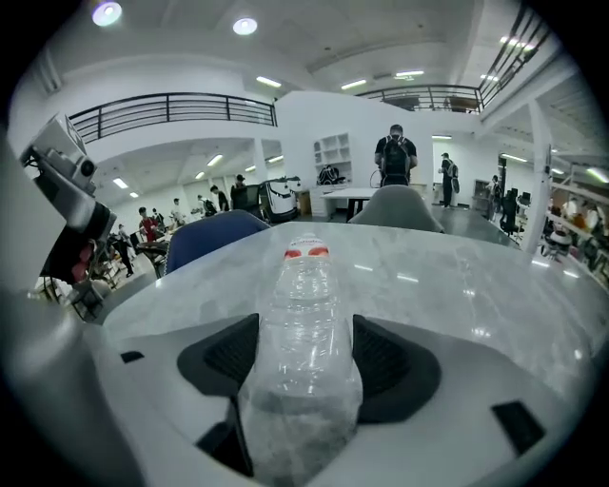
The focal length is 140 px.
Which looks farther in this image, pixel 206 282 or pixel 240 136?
pixel 240 136

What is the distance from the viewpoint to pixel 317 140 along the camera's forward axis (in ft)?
9.866

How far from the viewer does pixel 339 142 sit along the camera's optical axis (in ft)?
9.012

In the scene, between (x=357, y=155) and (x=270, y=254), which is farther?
(x=357, y=155)

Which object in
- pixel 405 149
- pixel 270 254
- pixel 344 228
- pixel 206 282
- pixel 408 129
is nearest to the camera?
pixel 206 282

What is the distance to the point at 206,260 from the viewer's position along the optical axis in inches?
13.30

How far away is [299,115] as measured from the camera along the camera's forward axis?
3.008m

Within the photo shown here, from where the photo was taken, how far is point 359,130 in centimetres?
244.3

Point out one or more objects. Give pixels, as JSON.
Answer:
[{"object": "bottle", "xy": [305, 284]}]

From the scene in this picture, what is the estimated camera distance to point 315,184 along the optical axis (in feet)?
11.695

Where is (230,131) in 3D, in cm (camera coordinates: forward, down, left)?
(272.1, -278.8, 176.5)

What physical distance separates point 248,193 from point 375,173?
2532mm

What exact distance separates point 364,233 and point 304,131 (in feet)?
13.264

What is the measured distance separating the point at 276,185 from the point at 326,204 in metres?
1.252

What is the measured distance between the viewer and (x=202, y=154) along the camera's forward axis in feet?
10.610

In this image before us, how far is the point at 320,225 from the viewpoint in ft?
1.496

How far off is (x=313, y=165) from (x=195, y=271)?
378.4 centimetres

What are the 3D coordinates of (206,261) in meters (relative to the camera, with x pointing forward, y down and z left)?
(0.333, 0.038, 0.254)
